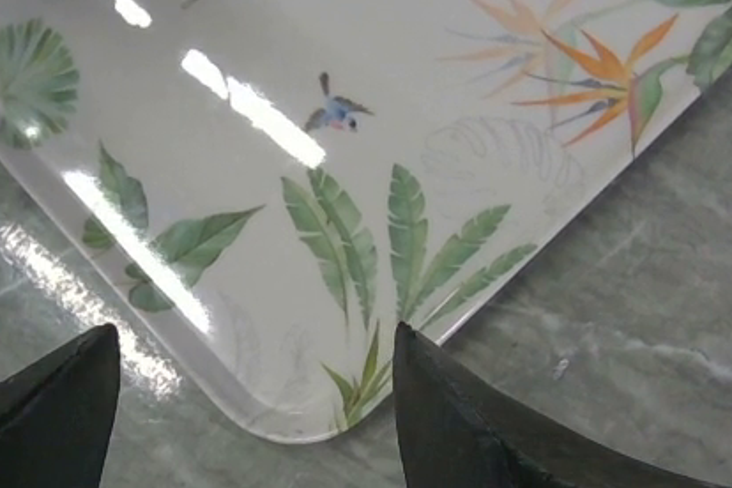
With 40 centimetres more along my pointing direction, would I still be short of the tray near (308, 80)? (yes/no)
No.
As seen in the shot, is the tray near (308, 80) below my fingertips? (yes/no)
No.
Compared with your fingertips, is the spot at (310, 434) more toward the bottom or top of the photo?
Bottom.
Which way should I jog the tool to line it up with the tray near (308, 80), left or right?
right
